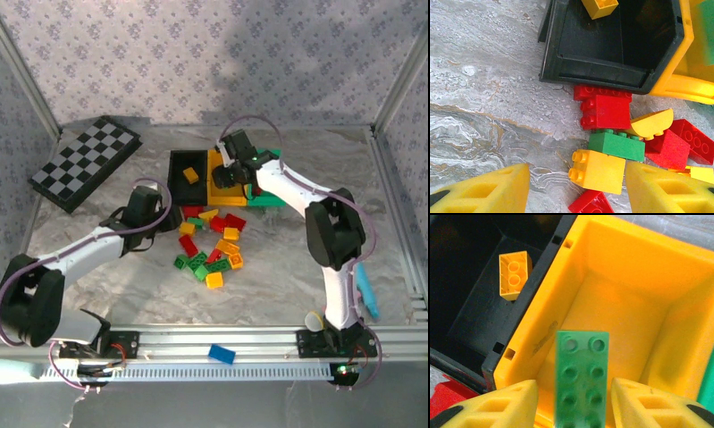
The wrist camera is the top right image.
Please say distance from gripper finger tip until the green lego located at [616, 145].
about 3.2 inches
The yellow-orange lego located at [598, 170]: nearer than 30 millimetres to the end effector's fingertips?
no
